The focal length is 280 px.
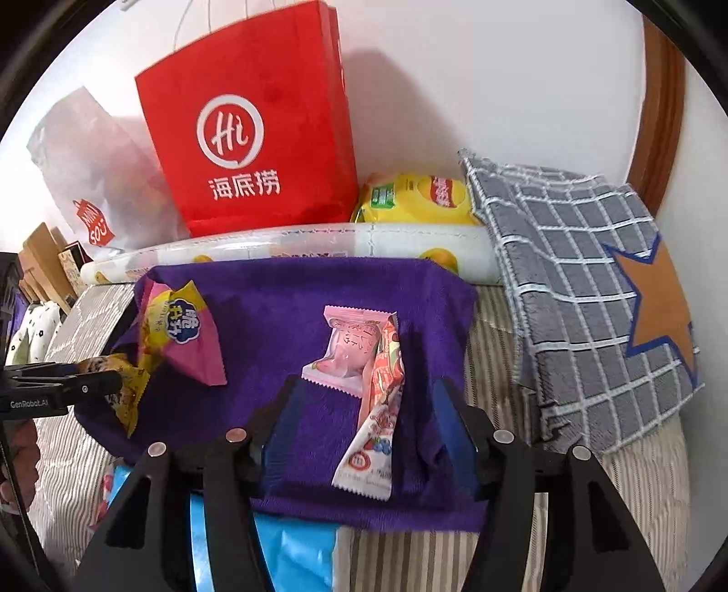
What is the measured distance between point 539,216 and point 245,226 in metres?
0.331

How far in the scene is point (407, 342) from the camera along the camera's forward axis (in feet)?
0.713

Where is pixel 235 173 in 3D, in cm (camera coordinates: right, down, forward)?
(-14.4, -14.7, 25.1)

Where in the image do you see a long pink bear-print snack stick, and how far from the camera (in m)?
(378, 419), 0.159 m

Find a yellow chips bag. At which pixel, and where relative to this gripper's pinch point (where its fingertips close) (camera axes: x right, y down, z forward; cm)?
(414, 201), offset (5.0, -16.1, 17.2)

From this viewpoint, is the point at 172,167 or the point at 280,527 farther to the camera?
the point at 172,167

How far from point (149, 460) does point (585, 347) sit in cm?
25.5

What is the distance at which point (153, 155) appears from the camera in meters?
0.273

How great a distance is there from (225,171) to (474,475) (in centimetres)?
32.8

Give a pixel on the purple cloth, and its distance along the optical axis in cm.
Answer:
(282,319), 24.2 cm

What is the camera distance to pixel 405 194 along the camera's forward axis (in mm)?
306

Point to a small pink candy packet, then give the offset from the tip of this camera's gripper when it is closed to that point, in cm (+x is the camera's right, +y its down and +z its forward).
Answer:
(351, 351), offset (-1.4, -0.7, 7.0)

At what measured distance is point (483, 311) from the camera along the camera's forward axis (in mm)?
249

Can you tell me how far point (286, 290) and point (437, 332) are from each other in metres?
0.146

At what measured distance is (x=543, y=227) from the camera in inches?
9.22

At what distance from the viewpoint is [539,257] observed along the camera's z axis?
7.63 inches

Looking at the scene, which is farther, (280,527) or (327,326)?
(327,326)

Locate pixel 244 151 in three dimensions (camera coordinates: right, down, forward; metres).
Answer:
(-0.127, -0.161, 0.231)

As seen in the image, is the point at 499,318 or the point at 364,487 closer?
the point at 364,487

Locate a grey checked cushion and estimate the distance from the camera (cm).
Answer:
(592, 292), 19.8 cm

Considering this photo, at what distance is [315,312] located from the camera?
243 mm

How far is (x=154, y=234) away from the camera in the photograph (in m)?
0.301
